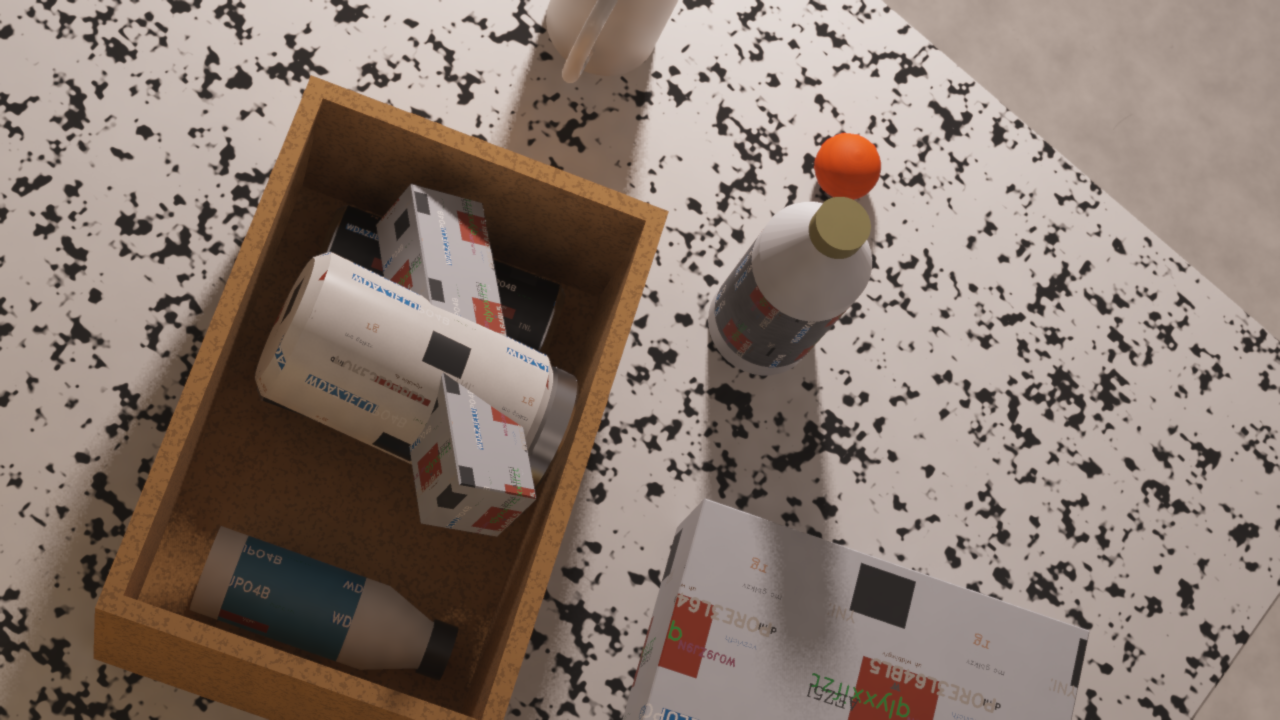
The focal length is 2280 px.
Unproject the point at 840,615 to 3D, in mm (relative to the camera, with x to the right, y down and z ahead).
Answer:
(107, 136, 1218)

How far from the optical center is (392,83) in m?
1.328

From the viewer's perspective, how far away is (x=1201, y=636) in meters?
1.332

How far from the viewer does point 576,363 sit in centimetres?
129.5

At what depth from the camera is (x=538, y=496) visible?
48.47 inches

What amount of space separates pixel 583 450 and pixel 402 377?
3.97 inches

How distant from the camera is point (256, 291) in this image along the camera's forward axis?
4.038 ft

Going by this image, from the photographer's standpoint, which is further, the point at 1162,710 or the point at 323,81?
the point at 1162,710

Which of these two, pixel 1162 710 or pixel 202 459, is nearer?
pixel 202 459

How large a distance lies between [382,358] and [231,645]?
15.6cm

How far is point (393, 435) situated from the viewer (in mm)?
1136

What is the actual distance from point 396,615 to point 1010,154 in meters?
0.494

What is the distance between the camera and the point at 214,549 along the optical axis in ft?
3.830

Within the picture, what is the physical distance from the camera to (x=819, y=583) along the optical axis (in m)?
1.221

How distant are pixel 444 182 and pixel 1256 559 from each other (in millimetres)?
532

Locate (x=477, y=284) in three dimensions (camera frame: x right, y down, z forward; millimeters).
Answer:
(-84, -39, 1178)

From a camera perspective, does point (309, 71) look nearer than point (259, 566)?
No
